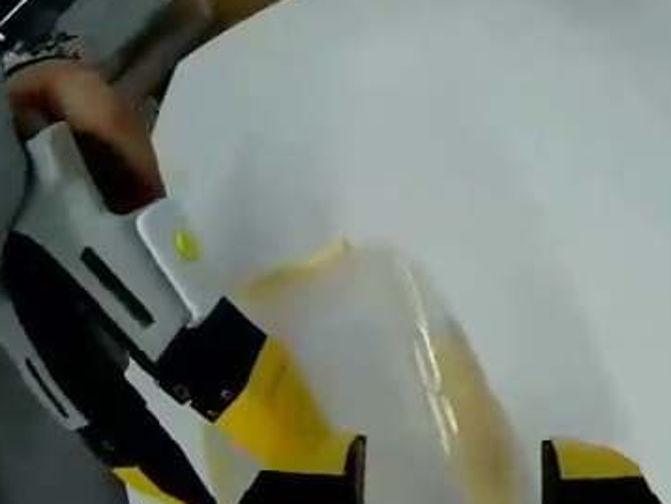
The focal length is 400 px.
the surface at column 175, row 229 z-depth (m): 0.10
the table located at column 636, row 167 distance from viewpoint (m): 0.19
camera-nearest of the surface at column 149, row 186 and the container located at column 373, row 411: surface at column 149, row 186
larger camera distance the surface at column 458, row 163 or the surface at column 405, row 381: surface at column 458, row 163
